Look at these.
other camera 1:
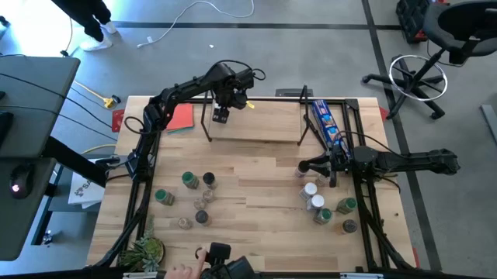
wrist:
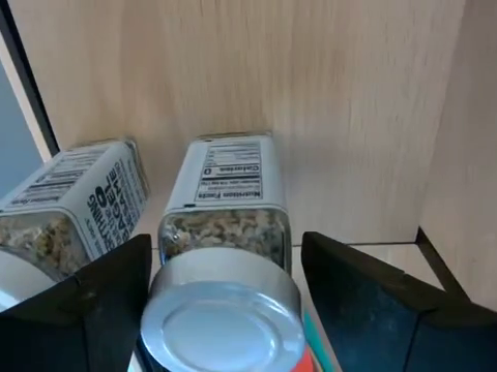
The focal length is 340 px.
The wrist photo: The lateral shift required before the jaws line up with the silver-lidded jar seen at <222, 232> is 3 mm left.
